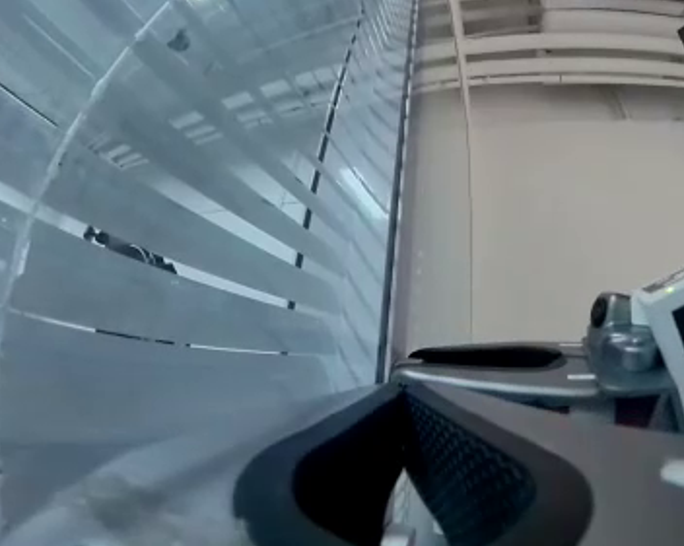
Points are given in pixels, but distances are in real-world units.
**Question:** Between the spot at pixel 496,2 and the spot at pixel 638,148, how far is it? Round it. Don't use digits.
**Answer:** one hundred thirty-three centimetres

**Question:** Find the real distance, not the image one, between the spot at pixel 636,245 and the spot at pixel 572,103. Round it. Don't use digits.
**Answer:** one hundred seven centimetres

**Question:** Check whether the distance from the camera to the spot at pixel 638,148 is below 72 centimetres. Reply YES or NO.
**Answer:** NO

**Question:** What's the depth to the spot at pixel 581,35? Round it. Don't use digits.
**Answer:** ninety-three centimetres

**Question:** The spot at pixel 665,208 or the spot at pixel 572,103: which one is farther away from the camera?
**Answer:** the spot at pixel 572,103

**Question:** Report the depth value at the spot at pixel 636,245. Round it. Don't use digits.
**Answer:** one hundred six centimetres

